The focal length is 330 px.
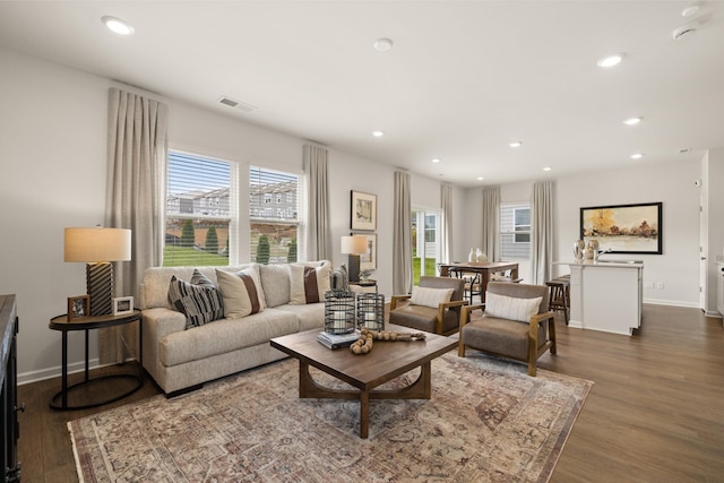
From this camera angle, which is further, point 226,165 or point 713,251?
point 713,251

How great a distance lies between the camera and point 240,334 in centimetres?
279

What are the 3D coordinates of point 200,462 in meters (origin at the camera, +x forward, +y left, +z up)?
(1.77, 0.88, -1.20)

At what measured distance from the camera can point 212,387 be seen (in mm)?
2629

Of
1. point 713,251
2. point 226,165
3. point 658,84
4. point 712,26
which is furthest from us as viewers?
point 713,251

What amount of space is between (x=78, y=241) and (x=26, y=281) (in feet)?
2.70

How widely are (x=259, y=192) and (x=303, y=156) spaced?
3.01ft

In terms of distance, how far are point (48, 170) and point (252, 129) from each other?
2092mm

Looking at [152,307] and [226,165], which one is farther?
[226,165]

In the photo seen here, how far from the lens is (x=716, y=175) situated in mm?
5094

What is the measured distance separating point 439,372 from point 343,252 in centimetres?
244

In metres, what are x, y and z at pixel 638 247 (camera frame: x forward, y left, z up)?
(6.53, -5.55, -0.11)

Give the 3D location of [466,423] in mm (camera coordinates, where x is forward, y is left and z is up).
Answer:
(2125, -684, -1190)

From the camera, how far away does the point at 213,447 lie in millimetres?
1886

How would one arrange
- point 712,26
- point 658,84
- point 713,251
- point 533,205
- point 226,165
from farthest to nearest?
1. point 533,205
2. point 713,251
3. point 226,165
4. point 658,84
5. point 712,26

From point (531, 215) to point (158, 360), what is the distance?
7.85m

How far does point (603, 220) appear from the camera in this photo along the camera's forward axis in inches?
270

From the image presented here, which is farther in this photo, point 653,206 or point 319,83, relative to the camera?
point 653,206

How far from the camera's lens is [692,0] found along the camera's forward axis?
2.00 metres

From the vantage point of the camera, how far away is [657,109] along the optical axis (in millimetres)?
3615

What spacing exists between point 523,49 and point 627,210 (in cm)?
586

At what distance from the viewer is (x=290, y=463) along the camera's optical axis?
5.76ft

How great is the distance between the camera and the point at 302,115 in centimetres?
391
